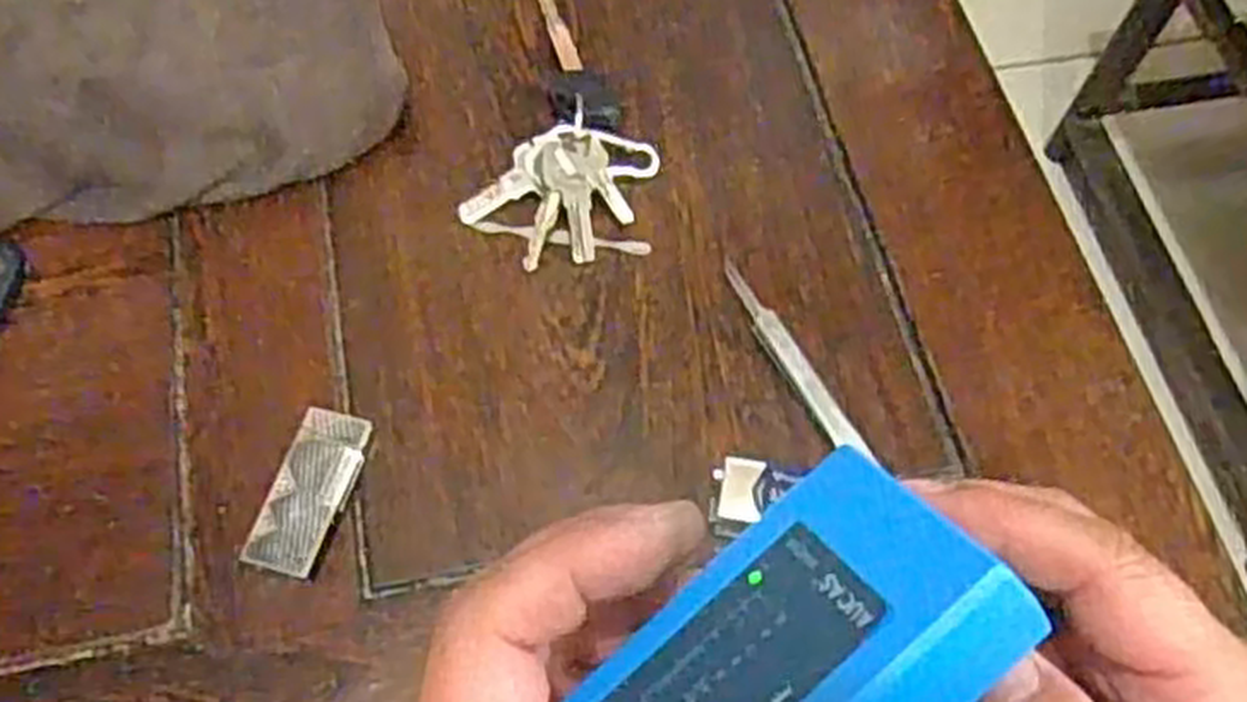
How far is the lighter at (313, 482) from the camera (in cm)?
38.9
